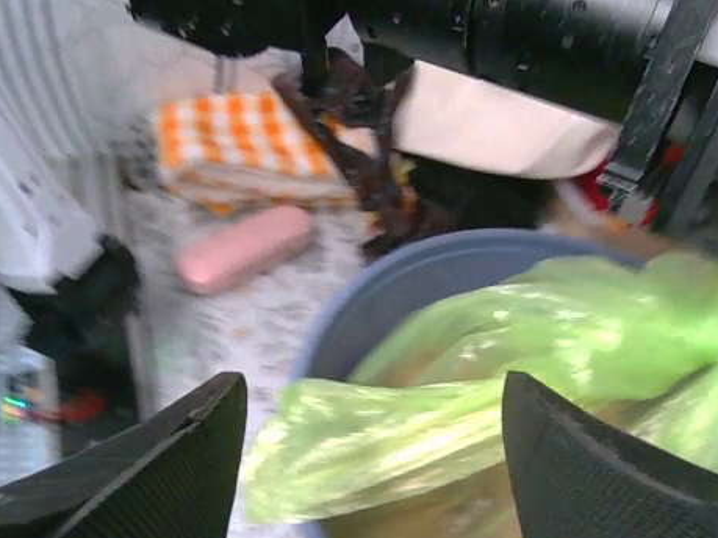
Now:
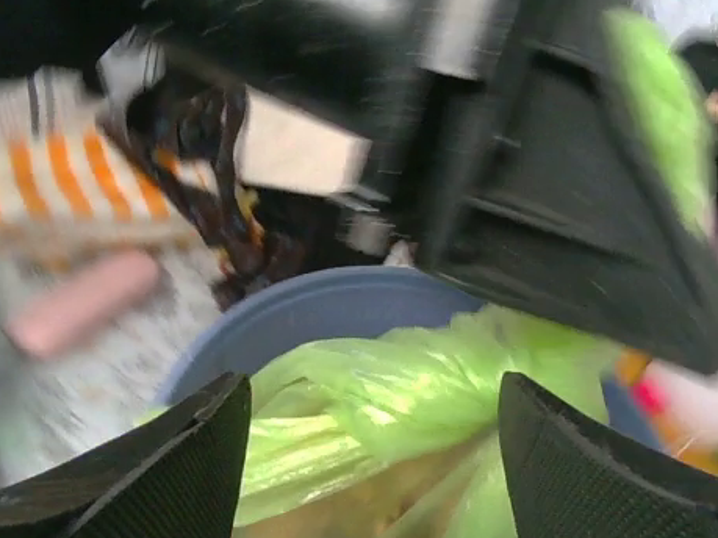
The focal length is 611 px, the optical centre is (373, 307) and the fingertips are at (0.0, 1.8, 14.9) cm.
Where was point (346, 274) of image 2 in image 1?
[488, 236]
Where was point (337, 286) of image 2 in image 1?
[477, 249]
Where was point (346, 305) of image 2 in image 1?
[484, 266]
